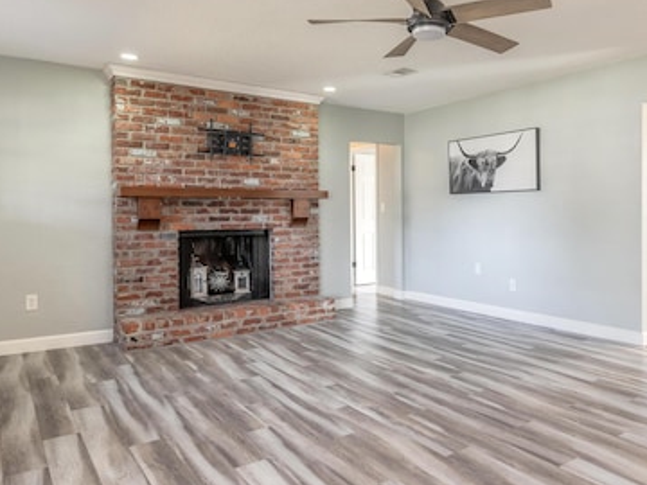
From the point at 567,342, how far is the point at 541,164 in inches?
68.2

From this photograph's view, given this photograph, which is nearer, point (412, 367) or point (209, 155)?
point (412, 367)

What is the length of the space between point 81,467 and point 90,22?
2762 mm

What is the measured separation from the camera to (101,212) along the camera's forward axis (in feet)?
16.4

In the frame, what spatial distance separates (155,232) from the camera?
198 inches

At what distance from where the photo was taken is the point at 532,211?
503cm

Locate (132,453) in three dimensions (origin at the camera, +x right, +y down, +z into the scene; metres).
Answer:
(-0.89, 1.00, 2.69)

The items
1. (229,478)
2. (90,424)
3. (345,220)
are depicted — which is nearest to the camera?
(229,478)

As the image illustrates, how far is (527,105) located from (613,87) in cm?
92

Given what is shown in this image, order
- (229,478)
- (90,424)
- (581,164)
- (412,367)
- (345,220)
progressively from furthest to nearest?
(345,220)
(581,164)
(412,367)
(90,424)
(229,478)

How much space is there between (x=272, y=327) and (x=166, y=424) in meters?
2.26

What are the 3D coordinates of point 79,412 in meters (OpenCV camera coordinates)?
(-1.37, 0.97, 3.29)

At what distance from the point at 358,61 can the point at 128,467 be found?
3315mm

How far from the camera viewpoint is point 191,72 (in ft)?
16.0

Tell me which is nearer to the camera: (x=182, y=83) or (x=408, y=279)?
(x=182, y=83)

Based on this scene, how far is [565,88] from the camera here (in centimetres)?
463

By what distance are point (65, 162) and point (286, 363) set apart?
2.65 metres

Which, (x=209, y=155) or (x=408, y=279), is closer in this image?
(x=209, y=155)

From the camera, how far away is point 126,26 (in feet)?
12.2

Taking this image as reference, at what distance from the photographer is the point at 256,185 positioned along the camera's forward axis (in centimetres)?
548

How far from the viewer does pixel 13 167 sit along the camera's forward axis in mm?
4691

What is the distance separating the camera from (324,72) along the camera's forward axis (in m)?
4.71

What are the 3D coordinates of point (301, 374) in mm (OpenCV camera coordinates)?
(-134, 921, 3800)
